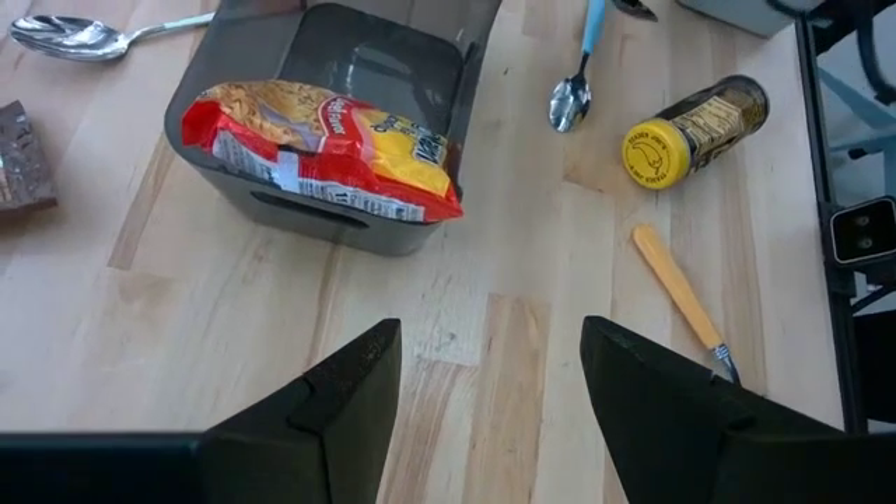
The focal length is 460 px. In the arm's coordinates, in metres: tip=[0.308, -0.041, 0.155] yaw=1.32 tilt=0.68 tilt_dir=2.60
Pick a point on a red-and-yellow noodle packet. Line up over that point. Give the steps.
Red-and-yellow noodle packet: pixel (303, 137)
Where the gripper would land: (407, 372)
Error right in the picture ≈ -0.057 m
Error up in the picture ≈ 0.085 m
Picture right, in the arm's axes = (cos(yaw), sin(yaw)) = (cos(1.32), sin(1.32)) = (0.248, 0.969)
Picture up, in the arm's axes = (-sin(yaw), cos(yaw)) = (-0.969, 0.248)
Move = error right × picture right + error up × picture up = -0.057 × (0.248, 0.969) + 0.085 × (-0.969, 0.248) = (-0.097, -0.034) m
Goal = tip + move = (0.308, -0.041) + (-0.097, -0.034) = (0.211, -0.075) m
Length of the move = √((-0.097)² + (-0.034)²) = 0.103 m
Lined up already (within 0.02 m)? 0.103 ≥ 0.02, so no
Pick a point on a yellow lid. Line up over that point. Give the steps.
Yellow lid: pixel (654, 144)
Where the gripper would land: (407, 372)
Error right in the picture ≈ 0.163 m
Error up in the picture ≈ 0.150 m
Picture right, in the arm's axes = (cos(yaw), sin(yaw)) = (cos(1.32), sin(1.32)) = (0.248, 0.969)
Picture up, in the arm's axes = (-sin(yaw), cos(yaw)) = (-0.969, 0.248)
Move = error right × picture right + error up × picture up = 0.163 × (0.248, 0.969) + 0.150 × (-0.969, 0.248) = (-0.105, 0.195) m
Goal = tip + move = (0.308, -0.041) + (-0.105, 0.195) = (0.203, 0.154) m
Length of the move = √((-0.105)² + 0.195²) = 0.221 m
Lined up already (within 0.02 m)? 0.221 ≥ 0.02, so no
